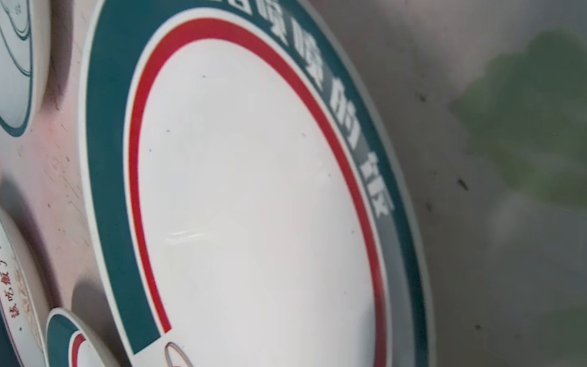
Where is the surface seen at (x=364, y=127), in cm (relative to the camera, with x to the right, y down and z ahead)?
(1.3, -0.9, 7.4)

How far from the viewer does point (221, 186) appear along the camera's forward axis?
5.71 inches

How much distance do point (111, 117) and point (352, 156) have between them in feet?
0.430

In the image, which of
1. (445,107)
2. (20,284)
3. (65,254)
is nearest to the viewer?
(445,107)

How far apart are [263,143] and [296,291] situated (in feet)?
0.136

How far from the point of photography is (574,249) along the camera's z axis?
0.069 metres

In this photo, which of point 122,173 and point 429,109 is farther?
point 122,173

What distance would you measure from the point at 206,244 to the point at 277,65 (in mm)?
77

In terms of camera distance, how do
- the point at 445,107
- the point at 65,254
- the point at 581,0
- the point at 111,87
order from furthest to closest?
the point at 65,254, the point at 111,87, the point at 445,107, the point at 581,0

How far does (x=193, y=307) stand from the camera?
180 mm

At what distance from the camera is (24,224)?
0.431 m

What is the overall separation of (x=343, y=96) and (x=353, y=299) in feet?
0.170

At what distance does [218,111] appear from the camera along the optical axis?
0.447 ft

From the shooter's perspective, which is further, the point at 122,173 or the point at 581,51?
the point at 122,173

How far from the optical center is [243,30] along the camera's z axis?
113 millimetres

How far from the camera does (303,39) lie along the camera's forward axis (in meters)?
0.085

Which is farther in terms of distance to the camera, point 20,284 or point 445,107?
point 20,284

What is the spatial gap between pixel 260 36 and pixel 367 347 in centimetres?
7.8

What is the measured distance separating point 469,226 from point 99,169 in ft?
0.536

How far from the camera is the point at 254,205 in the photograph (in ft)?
0.435

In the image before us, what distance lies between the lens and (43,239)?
0.388m

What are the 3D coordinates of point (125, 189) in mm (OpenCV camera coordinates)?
(-69, 3, 195)

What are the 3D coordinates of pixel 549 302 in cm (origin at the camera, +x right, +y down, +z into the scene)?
(5.1, 2.2, 7.4)
